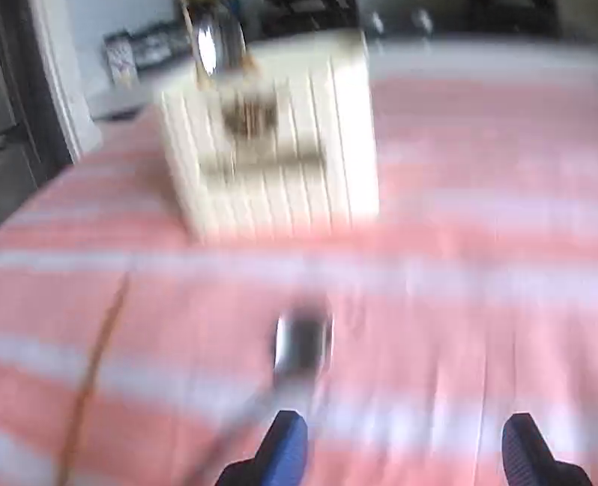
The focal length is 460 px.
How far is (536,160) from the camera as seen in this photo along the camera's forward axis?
38.5 cm

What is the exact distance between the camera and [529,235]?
11.59 inches

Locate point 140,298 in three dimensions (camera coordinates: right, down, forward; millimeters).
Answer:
(-119, 37, 326)

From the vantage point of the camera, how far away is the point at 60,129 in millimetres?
855

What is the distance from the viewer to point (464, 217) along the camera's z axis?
326mm

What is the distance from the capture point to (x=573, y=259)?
26.5 cm

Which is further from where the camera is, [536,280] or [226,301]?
[226,301]

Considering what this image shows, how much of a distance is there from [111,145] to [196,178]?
41.2 cm

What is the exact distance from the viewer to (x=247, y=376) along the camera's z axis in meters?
0.244

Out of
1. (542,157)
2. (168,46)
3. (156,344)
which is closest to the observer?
(156,344)

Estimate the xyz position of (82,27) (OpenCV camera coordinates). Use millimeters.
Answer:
(-479, -458, 826)

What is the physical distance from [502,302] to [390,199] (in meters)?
0.147

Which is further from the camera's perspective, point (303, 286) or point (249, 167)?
point (249, 167)

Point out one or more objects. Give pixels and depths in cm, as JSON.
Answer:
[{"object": "holder", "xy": [276, 148], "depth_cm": 32.3}, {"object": "blurred spoon", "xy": [299, 343], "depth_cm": 24.7}]

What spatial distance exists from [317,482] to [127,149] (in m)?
0.575

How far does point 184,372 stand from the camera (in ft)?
0.843

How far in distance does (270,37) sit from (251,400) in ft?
2.904

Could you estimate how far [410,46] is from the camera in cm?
67.3
